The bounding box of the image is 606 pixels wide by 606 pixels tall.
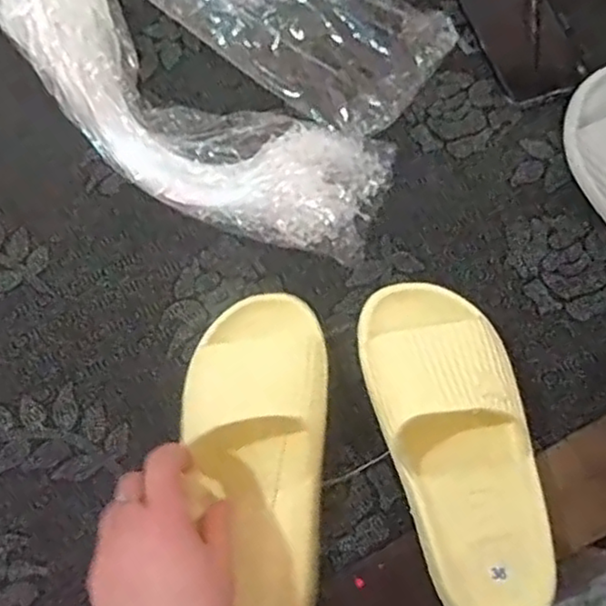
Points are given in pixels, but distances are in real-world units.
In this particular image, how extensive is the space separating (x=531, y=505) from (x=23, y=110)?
0.528 m

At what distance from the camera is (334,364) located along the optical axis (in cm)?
52.7

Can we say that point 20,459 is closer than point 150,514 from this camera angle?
No

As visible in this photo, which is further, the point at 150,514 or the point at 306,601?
the point at 306,601

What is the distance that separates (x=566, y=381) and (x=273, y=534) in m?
0.239

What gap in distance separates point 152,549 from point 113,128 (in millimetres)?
344

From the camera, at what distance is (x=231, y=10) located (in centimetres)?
65.5

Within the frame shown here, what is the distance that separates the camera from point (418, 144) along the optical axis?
1.969 ft

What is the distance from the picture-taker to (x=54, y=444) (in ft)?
1.689

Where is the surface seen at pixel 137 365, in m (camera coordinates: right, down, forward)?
(-0.126, 0.048, 0.535)

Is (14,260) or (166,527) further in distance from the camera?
(14,260)

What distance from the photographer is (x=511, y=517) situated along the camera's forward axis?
0.463 meters

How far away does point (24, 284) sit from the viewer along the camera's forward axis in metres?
0.561

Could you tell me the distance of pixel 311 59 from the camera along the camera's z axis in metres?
0.631

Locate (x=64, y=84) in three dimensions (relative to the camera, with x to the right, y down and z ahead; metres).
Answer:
(-0.201, -0.184, 0.596)

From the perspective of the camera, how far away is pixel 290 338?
499 millimetres

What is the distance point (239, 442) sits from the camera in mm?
470

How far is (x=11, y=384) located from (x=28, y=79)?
0.283m

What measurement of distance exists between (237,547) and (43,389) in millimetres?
195

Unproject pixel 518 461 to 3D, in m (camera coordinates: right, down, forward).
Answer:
(0.146, 0.108, 0.472)

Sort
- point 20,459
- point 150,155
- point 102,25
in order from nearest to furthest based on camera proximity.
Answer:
point 20,459
point 150,155
point 102,25

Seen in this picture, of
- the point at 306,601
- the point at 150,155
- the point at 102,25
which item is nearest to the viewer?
the point at 306,601

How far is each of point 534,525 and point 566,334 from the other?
5.82 inches
